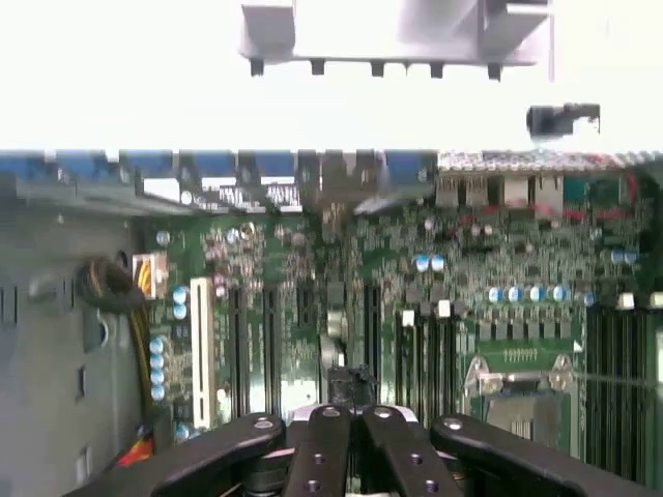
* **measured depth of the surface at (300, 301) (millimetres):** 248
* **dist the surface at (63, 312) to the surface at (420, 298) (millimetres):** 187
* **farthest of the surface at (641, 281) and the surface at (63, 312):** surface at (641, 281)
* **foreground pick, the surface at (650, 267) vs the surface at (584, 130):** surface at (584, 130)
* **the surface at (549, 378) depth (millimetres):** 257
